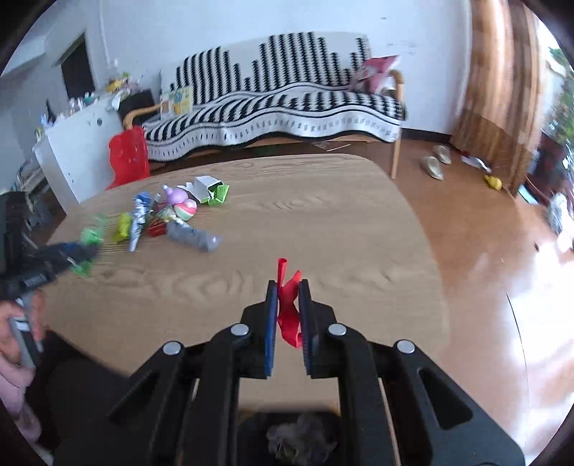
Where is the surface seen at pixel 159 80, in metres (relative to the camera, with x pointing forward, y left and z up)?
(1.320, 1.127, 1.359)

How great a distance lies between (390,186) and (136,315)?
0.504 meters

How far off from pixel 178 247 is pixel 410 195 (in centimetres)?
118.5

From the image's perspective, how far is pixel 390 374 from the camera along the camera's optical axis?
67mm

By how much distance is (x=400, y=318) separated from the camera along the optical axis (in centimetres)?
22.3

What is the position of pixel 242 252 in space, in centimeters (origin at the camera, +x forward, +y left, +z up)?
(32.3, 6.8, -2.5)

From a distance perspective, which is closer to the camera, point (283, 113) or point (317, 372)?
point (317, 372)

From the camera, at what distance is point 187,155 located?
1.090 meters

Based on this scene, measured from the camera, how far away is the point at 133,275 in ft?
1.013

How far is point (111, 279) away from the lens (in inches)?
12.03

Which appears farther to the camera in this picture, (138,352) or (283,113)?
(283,113)

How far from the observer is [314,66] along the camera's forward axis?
116.4 centimetres

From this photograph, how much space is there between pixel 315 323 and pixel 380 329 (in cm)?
17.0

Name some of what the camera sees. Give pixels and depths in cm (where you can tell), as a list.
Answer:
- knitted throw (280, 108): 93.2 cm
- floor (484, 251)
- matt wood-grain table (323, 222): 34.9 cm
- glossy red scrap (288, 305): 12.5 cm

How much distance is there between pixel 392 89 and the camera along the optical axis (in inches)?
35.06

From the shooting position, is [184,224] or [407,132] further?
[407,132]

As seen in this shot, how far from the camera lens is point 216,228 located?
36.8cm

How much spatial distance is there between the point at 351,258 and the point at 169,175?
55.9 cm
